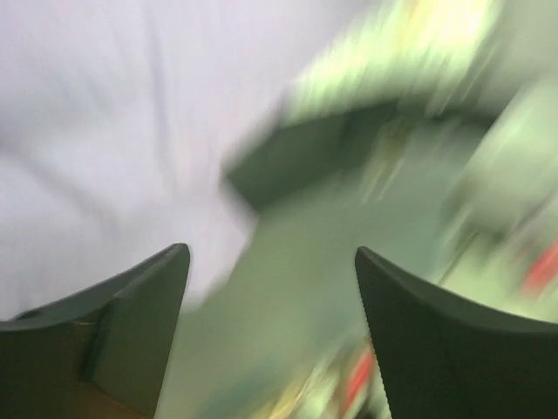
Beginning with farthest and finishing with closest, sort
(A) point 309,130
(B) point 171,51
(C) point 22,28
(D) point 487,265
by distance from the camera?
(D) point 487,265, (A) point 309,130, (B) point 171,51, (C) point 22,28

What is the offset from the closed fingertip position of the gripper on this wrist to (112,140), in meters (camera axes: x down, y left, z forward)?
(-0.075, 0.126, 0.123)

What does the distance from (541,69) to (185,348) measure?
2.320ft

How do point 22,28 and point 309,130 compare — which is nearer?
point 22,28

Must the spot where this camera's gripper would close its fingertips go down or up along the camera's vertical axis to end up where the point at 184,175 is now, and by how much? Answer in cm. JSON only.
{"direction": "up", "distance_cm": 5.2}

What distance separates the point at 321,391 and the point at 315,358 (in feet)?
0.249

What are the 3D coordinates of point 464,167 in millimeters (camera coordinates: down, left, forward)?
(-90, -381, 672)

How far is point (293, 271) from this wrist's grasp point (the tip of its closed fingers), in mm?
340

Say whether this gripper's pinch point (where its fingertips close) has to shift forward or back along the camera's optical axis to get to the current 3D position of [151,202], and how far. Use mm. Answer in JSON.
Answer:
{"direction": "forward", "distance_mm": 161}

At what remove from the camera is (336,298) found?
0.578m

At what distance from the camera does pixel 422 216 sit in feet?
2.133

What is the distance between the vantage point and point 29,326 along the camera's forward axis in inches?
2.38

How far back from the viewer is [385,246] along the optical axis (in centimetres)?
61.0

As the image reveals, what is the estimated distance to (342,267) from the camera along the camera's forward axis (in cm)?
55.2

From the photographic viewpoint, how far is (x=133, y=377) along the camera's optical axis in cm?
9.1

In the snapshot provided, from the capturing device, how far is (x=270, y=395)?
57.9cm

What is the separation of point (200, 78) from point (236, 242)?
0.178 m

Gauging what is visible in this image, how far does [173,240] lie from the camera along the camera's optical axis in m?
0.338

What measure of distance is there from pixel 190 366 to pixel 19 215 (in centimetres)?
27.8

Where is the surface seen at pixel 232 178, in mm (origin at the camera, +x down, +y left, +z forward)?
(-35, 41, 357)

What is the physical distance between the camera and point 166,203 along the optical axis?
0.321 metres

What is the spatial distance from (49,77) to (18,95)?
2.3 centimetres

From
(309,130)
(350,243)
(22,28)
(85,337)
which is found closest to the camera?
(85,337)

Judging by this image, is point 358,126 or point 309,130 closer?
point 309,130

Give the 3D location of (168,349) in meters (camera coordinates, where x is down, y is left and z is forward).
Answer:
(0.049, 0.037, 0.123)

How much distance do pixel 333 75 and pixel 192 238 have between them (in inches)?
9.33

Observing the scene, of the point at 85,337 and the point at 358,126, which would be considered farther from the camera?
the point at 358,126
